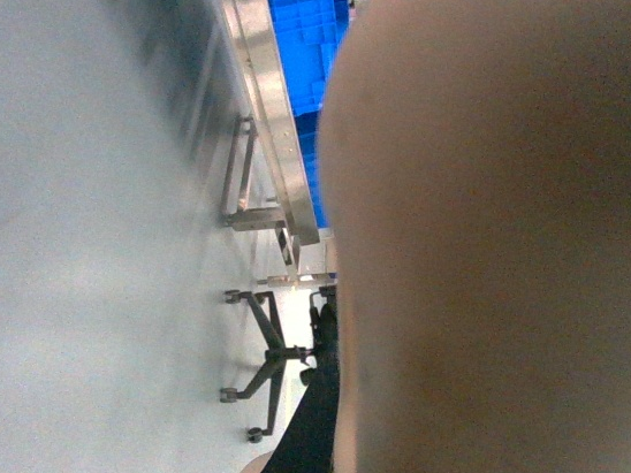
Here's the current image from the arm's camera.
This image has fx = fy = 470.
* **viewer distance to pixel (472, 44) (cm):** 4.6
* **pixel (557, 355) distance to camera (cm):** 5.0
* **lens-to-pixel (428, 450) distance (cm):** 6.1
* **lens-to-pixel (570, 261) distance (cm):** 4.6
